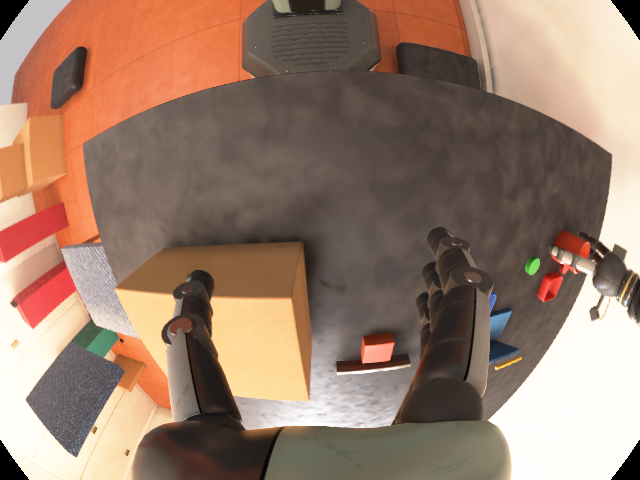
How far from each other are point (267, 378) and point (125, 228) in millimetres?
326

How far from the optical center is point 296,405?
1.500 ft

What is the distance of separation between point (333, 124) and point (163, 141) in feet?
0.745

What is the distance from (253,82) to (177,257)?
9.43 inches

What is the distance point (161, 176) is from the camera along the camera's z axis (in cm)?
25.5

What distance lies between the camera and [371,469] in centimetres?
1.9

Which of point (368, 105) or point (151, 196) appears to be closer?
point (368, 105)

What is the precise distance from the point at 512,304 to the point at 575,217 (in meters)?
0.254

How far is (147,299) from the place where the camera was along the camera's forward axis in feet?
0.612

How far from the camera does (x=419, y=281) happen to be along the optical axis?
314 millimetres

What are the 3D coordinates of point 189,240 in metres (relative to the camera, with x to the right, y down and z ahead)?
(-0.188, 0.001, 0.291)

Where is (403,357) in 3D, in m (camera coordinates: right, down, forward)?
(0.159, 0.223, 0.372)

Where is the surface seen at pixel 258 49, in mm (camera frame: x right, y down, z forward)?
(-214, -664, 575)

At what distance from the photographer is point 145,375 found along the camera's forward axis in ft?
5.878

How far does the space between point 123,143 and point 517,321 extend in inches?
33.18

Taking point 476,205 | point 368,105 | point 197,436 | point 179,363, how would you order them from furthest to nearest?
1. point 476,205
2. point 368,105
3. point 179,363
4. point 197,436

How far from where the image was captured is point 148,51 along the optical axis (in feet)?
2.272

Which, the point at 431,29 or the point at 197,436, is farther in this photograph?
the point at 431,29

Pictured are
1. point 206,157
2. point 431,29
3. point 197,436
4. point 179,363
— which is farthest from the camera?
point 431,29

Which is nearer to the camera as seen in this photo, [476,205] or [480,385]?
[480,385]

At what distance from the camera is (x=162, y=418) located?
2.010 meters

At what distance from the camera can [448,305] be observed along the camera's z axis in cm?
6.1

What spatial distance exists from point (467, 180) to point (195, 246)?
1.278 ft
